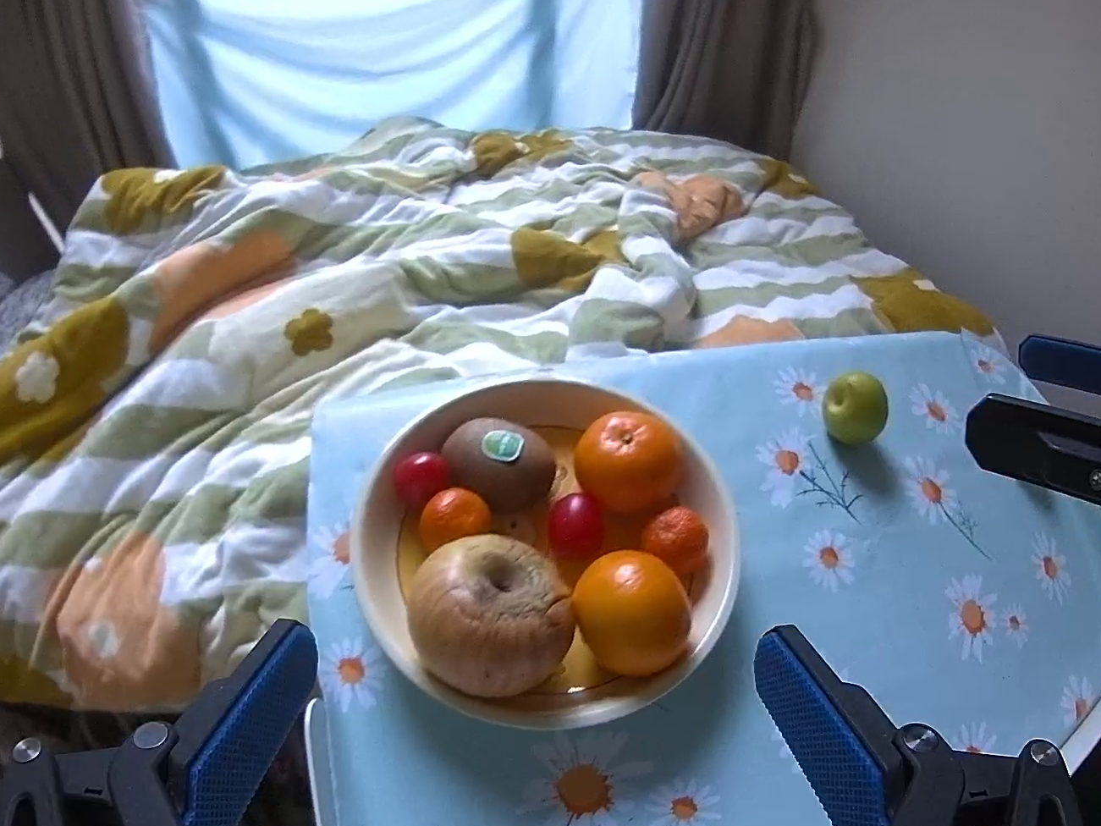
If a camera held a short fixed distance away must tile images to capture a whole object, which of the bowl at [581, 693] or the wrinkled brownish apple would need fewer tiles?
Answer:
the wrinkled brownish apple
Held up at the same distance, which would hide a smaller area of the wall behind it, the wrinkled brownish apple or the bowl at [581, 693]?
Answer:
the wrinkled brownish apple
